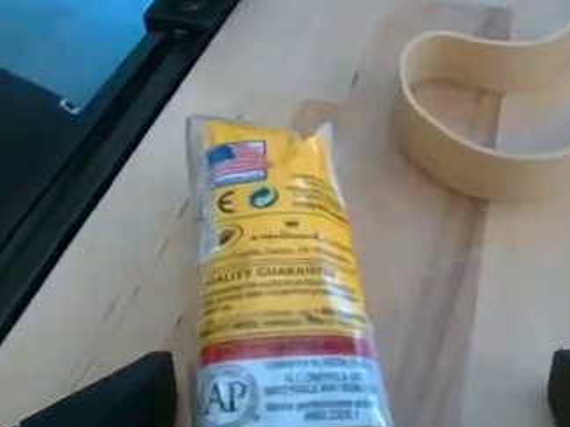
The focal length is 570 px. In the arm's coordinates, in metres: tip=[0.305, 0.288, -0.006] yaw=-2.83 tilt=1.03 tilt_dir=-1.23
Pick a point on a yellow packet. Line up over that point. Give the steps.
Yellow packet: pixel (282, 338)
Spot straight below the gripper: (375, 370)
Error right in the image ~ -0.016 m
Error up in the image ~ -0.004 m
Image right, in the arm's axes = (cos(yaw), sin(yaw)) = (cos(-2.83), sin(-2.83)) = (-0.952, -0.307)
Image up, in the arm's axes = (-sin(yaw), cos(yaw)) = (0.307, -0.952)
Move = error right * image right + error up * image up = -0.016 * (-0.952, -0.307) + (-0.004) * (0.307, -0.952) = (0.014, 0.009) m
New position = tip + move = (0.305, 0.288) + (0.014, 0.009) = (0.319, 0.297) m
Distance to move = sqrt(0.014**2 + 0.009**2) = 0.017 m
Lined up before the move (within 0.02 m)? 0.017 < 0.02, so yes
